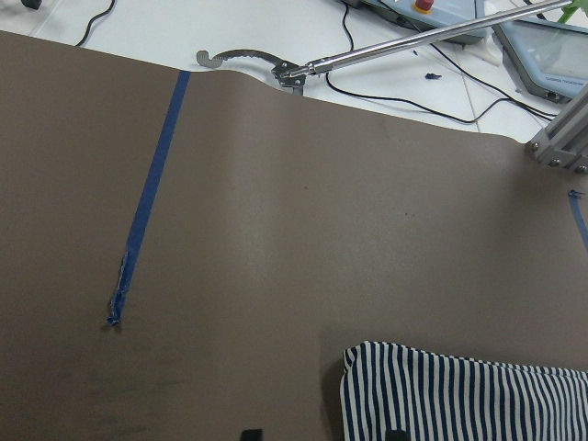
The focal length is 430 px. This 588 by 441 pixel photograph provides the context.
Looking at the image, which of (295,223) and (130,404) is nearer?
(130,404)

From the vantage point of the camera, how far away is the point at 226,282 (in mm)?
296

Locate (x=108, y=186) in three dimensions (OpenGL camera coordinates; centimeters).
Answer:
(-13.7, 2.7, -31.7)

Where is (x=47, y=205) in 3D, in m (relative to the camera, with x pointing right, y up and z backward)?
(-0.172, 0.012, -0.297)

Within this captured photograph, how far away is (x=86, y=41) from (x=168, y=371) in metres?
0.486

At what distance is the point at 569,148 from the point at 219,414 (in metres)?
0.412

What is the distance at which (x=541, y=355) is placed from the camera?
324 millimetres

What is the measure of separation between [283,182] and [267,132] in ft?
0.186

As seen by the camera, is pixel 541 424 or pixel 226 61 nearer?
pixel 541 424

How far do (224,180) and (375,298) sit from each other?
0.149 metres

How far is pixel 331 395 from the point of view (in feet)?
0.889

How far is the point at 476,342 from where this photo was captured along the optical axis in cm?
31.6

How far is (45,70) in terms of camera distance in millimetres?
365

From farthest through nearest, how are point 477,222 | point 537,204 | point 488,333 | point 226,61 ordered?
point 226,61 → point 537,204 → point 477,222 → point 488,333

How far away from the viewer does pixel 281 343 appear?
0.282m

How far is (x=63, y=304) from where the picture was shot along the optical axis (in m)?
0.263

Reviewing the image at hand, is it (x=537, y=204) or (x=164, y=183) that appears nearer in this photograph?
(x=164, y=183)

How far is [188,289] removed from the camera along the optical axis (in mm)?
287

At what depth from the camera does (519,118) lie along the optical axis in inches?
26.94

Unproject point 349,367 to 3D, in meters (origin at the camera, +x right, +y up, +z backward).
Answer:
(0.036, -0.095, -0.281)

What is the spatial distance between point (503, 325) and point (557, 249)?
111 millimetres

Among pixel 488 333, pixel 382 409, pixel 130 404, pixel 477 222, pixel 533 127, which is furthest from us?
pixel 533 127

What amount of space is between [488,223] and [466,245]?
0.040 meters
